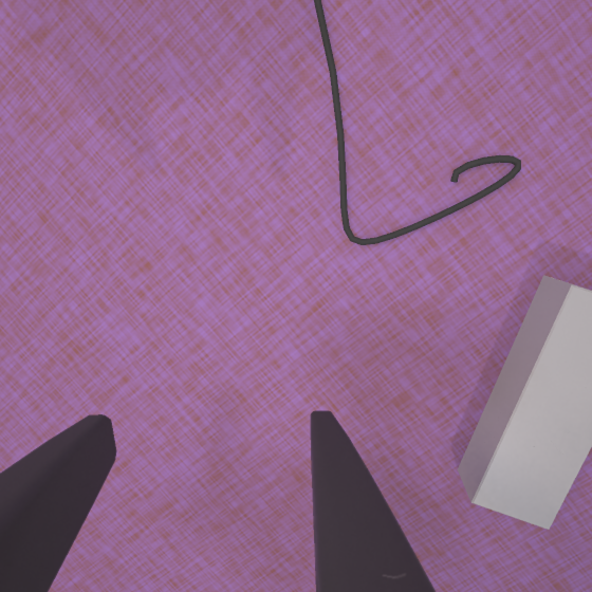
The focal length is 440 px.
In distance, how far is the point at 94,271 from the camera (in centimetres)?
23.3

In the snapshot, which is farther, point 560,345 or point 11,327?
point 11,327

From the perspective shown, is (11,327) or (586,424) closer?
(586,424)

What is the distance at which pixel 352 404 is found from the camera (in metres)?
0.230

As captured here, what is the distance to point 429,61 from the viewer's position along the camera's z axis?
7.64 inches

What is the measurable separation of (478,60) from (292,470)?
0.725 ft

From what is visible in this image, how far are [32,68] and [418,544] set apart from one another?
318mm

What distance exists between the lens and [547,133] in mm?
194

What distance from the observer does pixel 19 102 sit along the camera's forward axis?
0.721 feet

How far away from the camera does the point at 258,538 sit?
25.2 centimetres

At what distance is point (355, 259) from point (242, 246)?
57 mm

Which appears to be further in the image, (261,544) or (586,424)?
(261,544)

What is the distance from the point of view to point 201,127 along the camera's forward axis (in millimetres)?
212

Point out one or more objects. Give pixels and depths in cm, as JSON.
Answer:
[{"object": "block", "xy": [537, 411], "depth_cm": 19.0}]

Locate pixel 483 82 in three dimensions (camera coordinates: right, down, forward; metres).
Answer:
(0.083, -0.094, 0.193)

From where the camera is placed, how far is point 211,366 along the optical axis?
235mm

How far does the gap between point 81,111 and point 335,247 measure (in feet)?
0.468

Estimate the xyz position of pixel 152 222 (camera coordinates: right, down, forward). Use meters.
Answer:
(-0.073, -0.037, 0.224)
